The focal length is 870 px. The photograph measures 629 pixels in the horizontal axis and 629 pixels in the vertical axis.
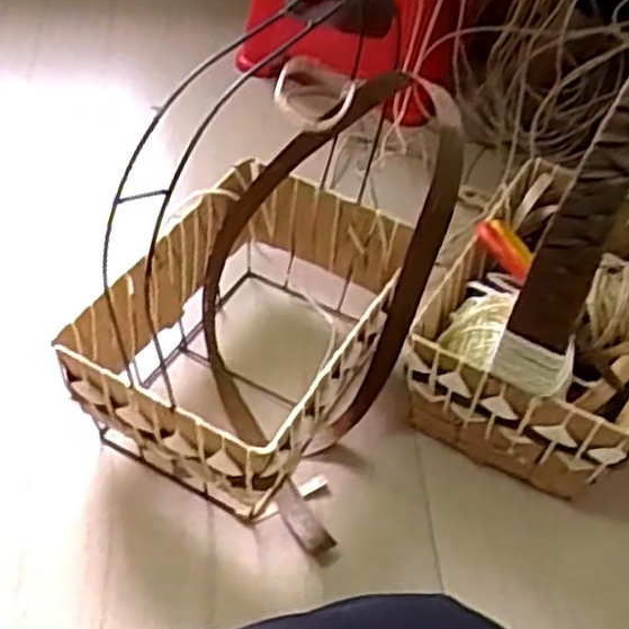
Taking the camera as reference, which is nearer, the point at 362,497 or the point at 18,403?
the point at 362,497

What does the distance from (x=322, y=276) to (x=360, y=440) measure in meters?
0.209

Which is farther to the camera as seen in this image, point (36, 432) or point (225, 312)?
point (36, 432)

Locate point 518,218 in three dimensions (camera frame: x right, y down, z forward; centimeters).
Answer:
(23.4, -10.9, 101.1)

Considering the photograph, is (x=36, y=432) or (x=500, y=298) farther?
(x=36, y=432)

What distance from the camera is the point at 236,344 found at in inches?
40.48

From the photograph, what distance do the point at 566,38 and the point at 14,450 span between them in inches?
59.01

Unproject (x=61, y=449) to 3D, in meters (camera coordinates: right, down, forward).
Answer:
(-0.588, 0.314, 1.994)

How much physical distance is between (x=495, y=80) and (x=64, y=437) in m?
1.263

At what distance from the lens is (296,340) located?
100.8 cm

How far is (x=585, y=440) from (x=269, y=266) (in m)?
0.430

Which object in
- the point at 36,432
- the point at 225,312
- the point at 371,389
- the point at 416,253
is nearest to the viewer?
the point at 416,253

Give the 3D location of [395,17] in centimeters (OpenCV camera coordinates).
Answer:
(11.1, -40.8, 122.2)

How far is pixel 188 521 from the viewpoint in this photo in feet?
2.711

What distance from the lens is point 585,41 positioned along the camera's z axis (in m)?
1.143

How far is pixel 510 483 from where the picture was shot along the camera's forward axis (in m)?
0.894

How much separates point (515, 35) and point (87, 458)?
51.53 inches

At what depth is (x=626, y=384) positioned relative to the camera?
2.876 feet

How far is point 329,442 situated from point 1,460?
1341 millimetres

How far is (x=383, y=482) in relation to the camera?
88.7 centimetres

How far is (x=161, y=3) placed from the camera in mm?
1666

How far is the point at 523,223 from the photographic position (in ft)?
3.350

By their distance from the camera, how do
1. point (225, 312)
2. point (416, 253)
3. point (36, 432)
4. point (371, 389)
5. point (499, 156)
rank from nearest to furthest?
point (416, 253)
point (371, 389)
point (225, 312)
point (499, 156)
point (36, 432)
